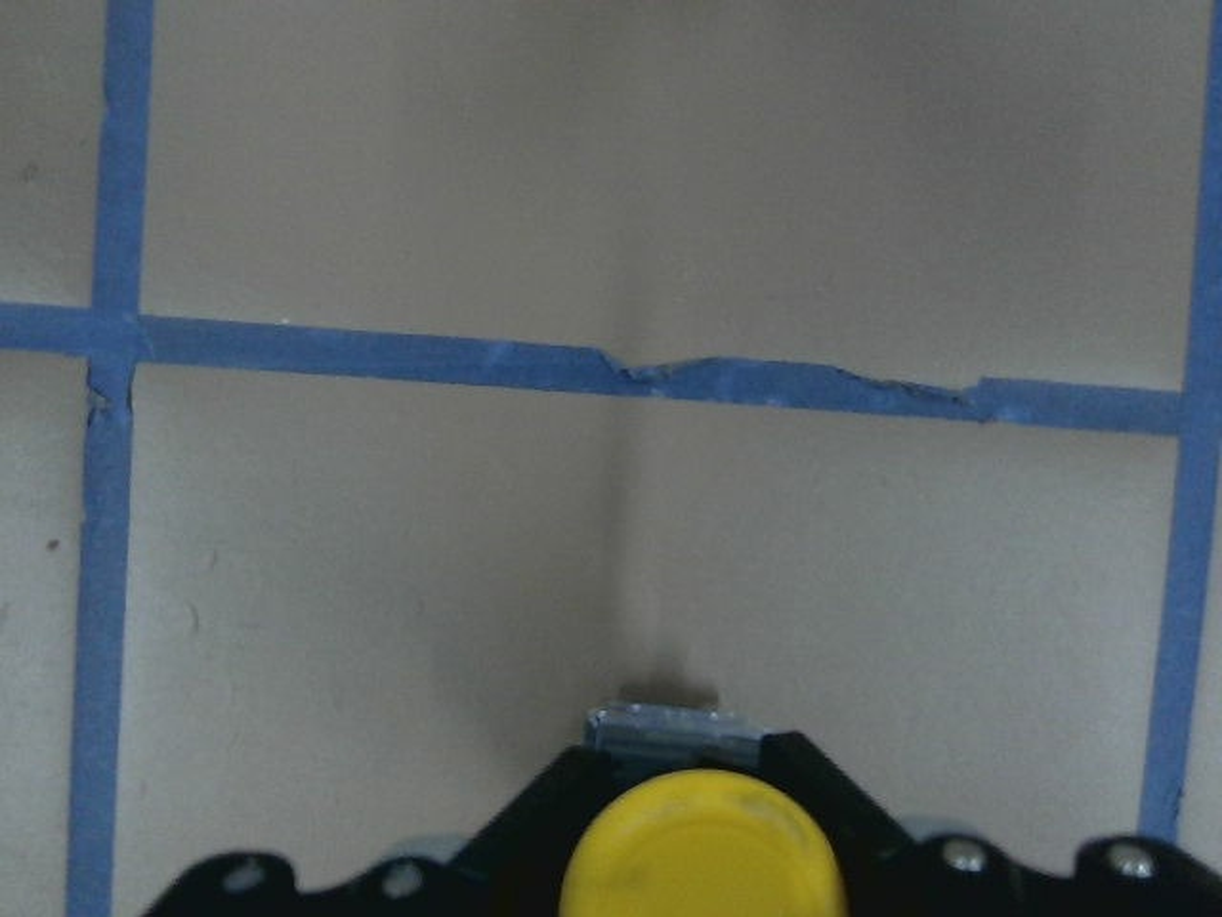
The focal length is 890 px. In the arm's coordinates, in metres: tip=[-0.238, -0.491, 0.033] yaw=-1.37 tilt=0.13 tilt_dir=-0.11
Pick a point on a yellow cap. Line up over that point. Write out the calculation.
Yellow cap: pixel (705, 854)
Going straight down, the gripper lands at: (680, 778)
Error right in the picture: about 0.000 m
Error up in the picture: about 0.003 m
Picture right, in the arm's axes = (cos(yaw), sin(yaw)) = (cos(-1.37), sin(-1.37)) = (0.199, -0.980)
Picture up, in the arm's axes = (-sin(yaw), cos(yaw)) = (0.980, 0.199)
Move = error right * picture right + error up * picture up = 0.000 * (0.199, -0.980) + 0.003 * (0.980, 0.199) = (0.003, 0.001) m
Goal = tip + move = (-0.238, -0.491) + (0.003, 0.001) = (-0.235, -0.490) m
Distance to move = sqrt(0.003^2 + 0.001^2) = 0.003 m
Lined up already (within 0.02 m)? 0.003 < 0.02, so yes
